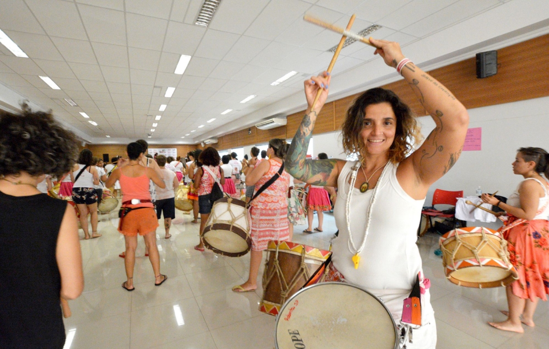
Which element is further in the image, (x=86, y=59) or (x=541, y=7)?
(x=86, y=59)

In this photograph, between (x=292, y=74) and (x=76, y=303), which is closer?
(x=76, y=303)

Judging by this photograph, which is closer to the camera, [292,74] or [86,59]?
[86,59]

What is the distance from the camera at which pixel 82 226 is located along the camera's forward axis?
4.69m

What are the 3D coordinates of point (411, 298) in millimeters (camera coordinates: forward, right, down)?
(887, 471, 427)

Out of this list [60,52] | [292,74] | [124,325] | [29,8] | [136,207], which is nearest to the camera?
[124,325]

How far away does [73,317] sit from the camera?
238cm

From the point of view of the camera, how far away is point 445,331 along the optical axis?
2.15m

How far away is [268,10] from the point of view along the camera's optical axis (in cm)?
342

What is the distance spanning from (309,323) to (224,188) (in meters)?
4.80

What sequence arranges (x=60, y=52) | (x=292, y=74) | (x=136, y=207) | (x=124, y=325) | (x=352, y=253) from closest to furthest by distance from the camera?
(x=352, y=253) < (x=124, y=325) < (x=136, y=207) < (x=60, y=52) < (x=292, y=74)

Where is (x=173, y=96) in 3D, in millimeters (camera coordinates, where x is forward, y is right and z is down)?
(7547, -2960, -2265)

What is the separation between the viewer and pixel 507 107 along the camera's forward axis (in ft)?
12.7

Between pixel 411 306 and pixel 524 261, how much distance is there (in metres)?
2.05

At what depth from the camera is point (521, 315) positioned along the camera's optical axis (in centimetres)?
233

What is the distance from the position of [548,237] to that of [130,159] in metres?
3.84

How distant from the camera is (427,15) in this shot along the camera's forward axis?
369 centimetres

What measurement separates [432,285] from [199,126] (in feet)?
41.1

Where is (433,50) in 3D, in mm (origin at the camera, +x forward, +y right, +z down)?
(4301, 2654, -2068)

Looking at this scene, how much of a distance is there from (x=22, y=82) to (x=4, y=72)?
585mm

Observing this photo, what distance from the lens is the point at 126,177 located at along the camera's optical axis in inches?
104

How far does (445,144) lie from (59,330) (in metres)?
1.61

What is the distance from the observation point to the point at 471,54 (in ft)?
13.5
